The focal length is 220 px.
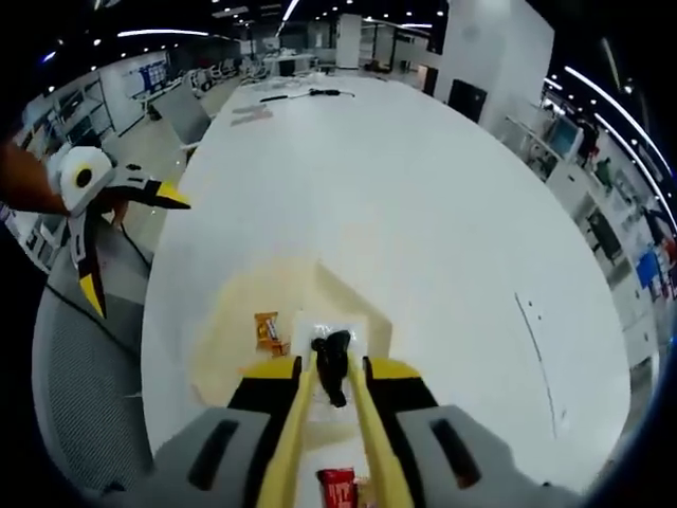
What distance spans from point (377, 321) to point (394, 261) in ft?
0.345

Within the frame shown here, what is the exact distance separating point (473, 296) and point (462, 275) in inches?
1.45

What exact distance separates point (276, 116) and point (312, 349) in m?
0.736

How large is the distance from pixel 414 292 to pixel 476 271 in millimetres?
124

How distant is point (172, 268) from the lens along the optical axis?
0.921ft

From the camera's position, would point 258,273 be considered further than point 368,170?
No

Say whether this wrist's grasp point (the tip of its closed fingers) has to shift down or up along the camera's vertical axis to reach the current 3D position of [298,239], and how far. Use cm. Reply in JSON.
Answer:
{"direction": "up", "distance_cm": 8.4}

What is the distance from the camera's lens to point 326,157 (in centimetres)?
45.2

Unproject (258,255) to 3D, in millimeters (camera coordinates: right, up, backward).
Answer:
(-105, 6, -300)

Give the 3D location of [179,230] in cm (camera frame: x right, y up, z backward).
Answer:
(-27.4, 5.3, -32.4)

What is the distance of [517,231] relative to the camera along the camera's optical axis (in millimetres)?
363

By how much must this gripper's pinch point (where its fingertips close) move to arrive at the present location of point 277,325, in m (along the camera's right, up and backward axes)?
(-0.076, -0.020, -0.114)

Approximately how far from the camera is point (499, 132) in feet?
5.702

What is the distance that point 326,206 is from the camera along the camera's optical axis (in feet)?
1.179

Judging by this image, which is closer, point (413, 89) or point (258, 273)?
point (258, 273)

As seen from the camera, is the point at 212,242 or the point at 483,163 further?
the point at 483,163

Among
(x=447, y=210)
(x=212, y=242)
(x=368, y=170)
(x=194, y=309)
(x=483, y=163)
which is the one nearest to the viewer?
(x=194, y=309)

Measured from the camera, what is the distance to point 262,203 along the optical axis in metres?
0.360

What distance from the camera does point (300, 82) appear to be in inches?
37.24

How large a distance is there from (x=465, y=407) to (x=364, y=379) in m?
0.220

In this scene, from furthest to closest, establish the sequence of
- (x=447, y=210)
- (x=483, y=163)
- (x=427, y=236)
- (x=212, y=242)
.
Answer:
(x=483, y=163), (x=447, y=210), (x=427, y=236), (x=212, y=242)

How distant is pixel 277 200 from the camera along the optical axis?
1.200ft

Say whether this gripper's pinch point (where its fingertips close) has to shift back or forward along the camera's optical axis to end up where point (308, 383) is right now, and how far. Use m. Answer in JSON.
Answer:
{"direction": "back", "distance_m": 0.044}

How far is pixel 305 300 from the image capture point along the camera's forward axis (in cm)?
26.0

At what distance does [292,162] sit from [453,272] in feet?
1.233

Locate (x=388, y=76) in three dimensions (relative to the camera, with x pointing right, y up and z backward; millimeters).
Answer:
(1418, 4738, -4187)

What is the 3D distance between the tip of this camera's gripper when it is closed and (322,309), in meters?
0.129
